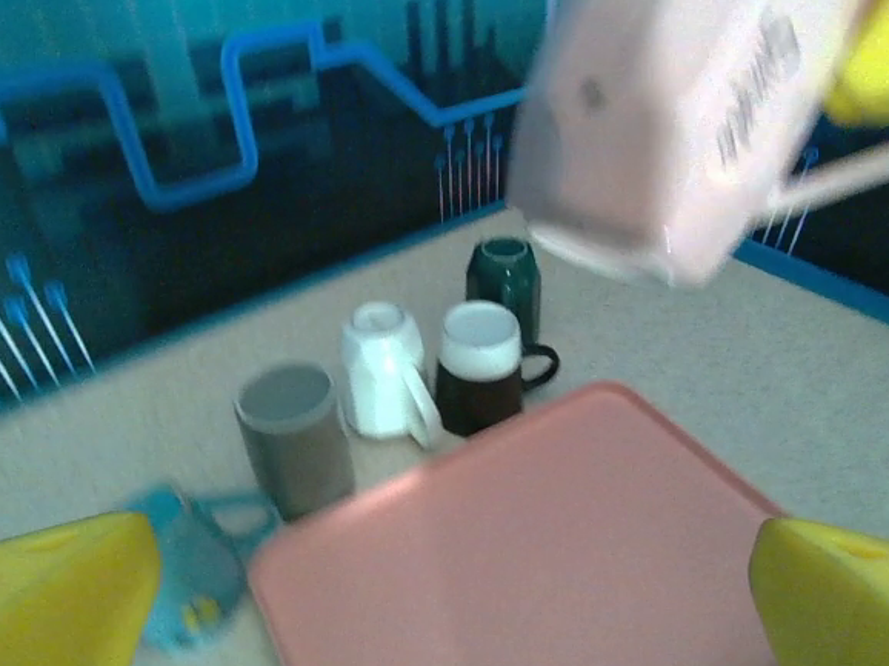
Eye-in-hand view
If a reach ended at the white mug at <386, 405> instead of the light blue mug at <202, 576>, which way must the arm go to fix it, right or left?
left

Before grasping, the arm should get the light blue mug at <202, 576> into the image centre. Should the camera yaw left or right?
left

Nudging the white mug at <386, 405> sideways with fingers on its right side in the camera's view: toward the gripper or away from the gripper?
away from the gripper

